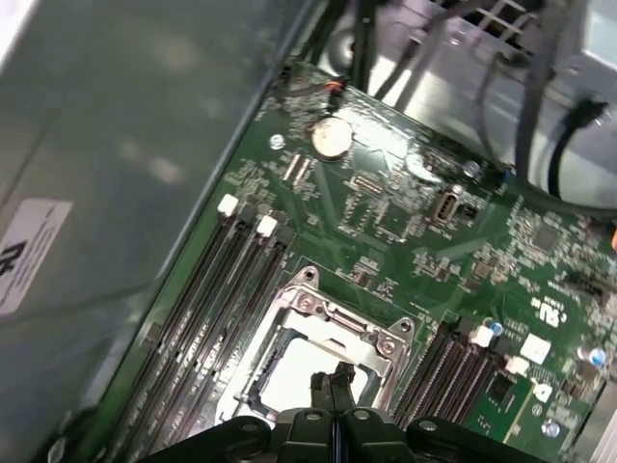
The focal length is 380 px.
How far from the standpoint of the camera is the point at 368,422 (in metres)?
0.105

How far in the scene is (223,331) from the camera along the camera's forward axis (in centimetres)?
19.6

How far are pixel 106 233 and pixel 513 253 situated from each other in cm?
19.0

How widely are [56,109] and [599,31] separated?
152mm

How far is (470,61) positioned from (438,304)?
0.451 feet

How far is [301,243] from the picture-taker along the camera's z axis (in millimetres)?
198

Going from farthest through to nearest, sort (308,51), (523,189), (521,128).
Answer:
(308,51) > (523,189) > (521,128)

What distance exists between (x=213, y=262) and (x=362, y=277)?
0.076 metres

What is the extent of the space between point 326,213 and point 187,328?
92 mm

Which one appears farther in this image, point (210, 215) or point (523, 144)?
point (210, 215)

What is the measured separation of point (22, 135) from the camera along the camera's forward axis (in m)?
0.069

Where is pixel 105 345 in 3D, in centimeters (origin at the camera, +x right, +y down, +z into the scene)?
(-9.4, 5.1, 17.6)

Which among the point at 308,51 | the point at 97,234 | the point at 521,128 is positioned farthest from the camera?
the point at 308,51

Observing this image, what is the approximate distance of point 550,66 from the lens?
0.130 m

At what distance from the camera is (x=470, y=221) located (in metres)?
0.200

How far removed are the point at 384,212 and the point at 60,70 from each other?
15.6 centimetres

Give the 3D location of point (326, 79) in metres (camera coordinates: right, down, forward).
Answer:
(0.010, -0.082, 0.198)

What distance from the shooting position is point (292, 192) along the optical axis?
0.198 metres

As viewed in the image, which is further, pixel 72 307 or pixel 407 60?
pixel 407 60

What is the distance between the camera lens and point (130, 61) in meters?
0.088

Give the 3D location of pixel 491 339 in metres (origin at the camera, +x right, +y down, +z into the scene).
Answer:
(0.090, 0.050, 0.186)

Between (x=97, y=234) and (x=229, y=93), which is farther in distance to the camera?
(x=229, y=93)

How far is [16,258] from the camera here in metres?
0.084
